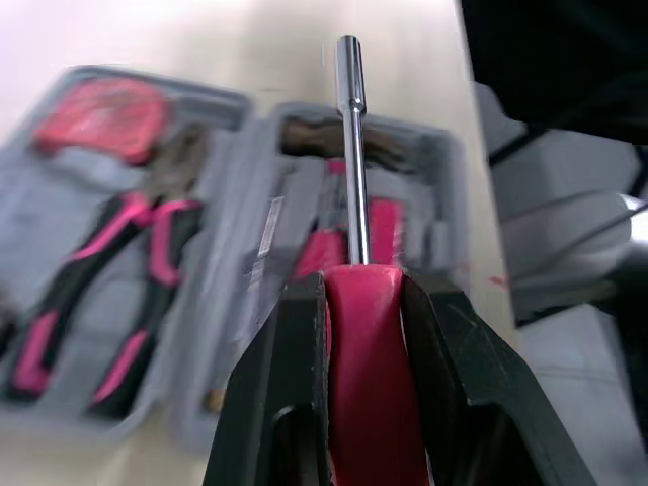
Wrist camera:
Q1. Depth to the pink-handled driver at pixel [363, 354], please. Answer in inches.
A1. 3.2 inches

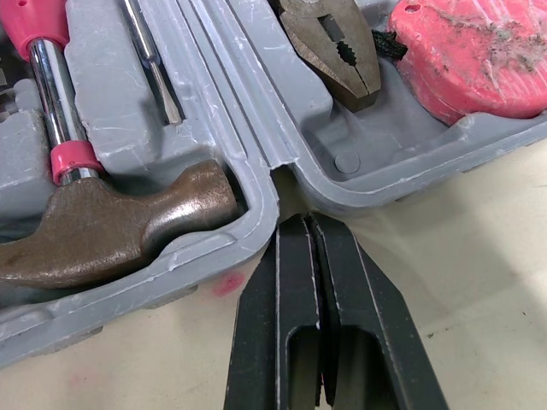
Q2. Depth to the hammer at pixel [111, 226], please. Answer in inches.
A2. 3.3 inches

